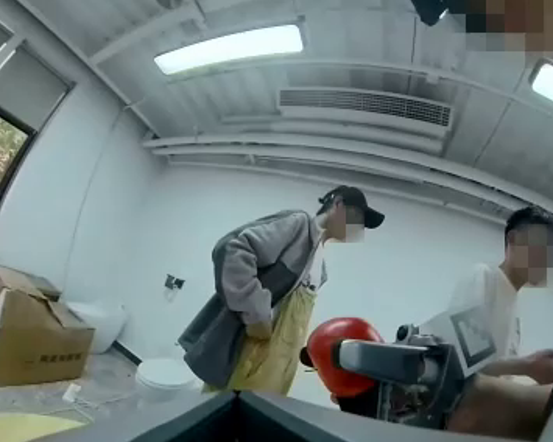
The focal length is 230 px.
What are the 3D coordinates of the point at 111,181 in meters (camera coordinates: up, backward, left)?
(0.576, -2.463, 1.945)

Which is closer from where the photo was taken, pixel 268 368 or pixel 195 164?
pixel 268 368

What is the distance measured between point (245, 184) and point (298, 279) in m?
2.02

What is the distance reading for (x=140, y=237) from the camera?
105.00 inches

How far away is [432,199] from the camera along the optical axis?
212.3cm

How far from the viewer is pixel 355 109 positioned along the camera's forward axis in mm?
1775

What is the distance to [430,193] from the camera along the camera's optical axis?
216.4cm

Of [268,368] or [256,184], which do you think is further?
[256,184]

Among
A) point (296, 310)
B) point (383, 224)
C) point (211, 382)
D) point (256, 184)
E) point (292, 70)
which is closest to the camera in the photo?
point (211, 382)

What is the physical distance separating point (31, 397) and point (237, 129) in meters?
2.93

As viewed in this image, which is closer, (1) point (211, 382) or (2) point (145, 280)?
(1) point (211, 382)

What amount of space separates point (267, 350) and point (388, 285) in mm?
1582

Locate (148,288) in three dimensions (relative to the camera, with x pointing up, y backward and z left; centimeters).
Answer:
(-72.0, -229.9, 142.9)

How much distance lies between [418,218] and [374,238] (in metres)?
0.48

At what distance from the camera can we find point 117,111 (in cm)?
245.1

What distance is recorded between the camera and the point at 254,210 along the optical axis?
249.2 cm

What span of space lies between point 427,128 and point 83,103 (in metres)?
3.21

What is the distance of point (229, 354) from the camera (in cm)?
65.5

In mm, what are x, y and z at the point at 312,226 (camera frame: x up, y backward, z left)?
(-19, -912, -136)

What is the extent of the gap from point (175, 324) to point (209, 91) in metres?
2.41

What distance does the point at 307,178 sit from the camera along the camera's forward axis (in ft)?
8.14

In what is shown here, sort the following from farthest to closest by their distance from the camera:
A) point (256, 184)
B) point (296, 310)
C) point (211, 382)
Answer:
point (256, 184) > point (296, 310) > point (211, 382)

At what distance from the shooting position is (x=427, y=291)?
1.83 meters
